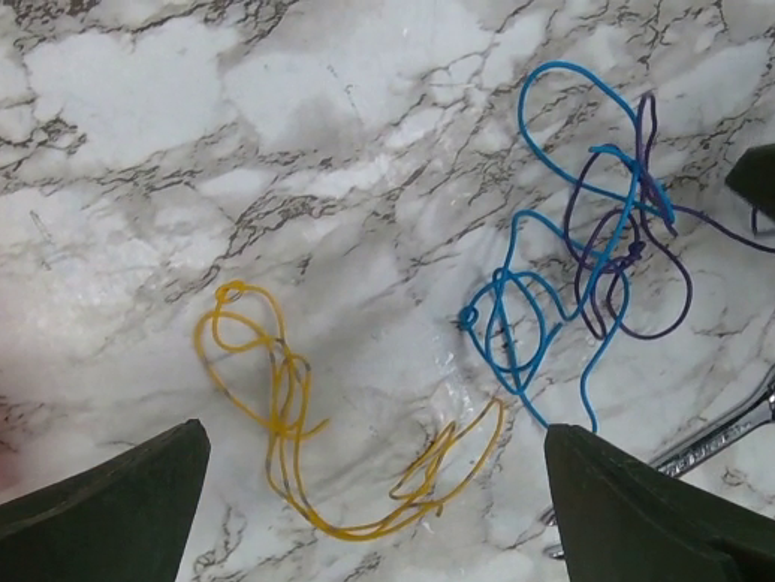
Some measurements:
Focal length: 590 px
the wrench @ [771, 404] side-to-side offset relative to the gripper (cm) ... 17.4 to the right
the wrench @ [771, 404] forward separation from the fingertips along the gripper's pointing direction (cm) ... 7.6
